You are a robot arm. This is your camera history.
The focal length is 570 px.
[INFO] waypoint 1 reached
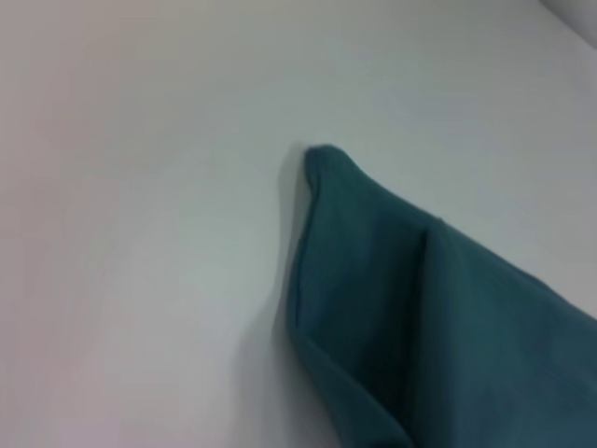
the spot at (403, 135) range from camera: 40.2 cm.
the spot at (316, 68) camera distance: 39.8 cm.
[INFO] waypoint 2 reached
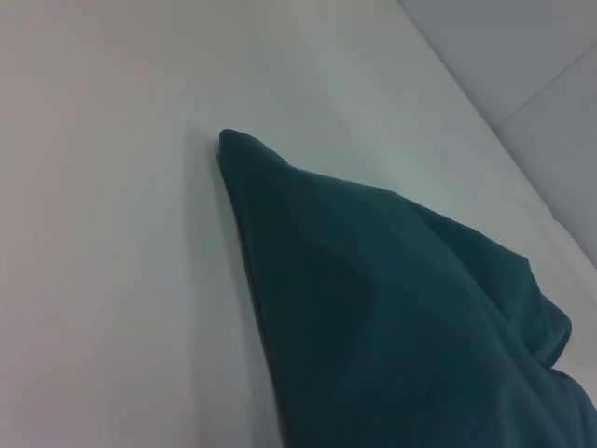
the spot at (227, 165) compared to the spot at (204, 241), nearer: The spot at (204, 241).
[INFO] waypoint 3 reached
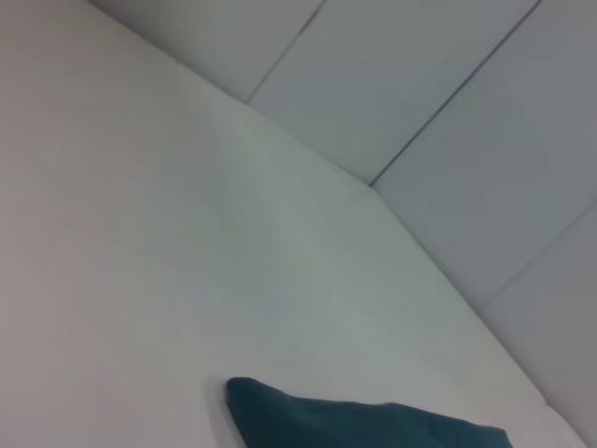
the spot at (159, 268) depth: 38.5 cm.
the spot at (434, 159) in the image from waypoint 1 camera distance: 41.1 cm.
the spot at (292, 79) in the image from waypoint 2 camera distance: 48.3 cm.
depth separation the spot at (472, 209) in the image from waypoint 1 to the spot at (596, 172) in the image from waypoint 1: 18.0 cm.
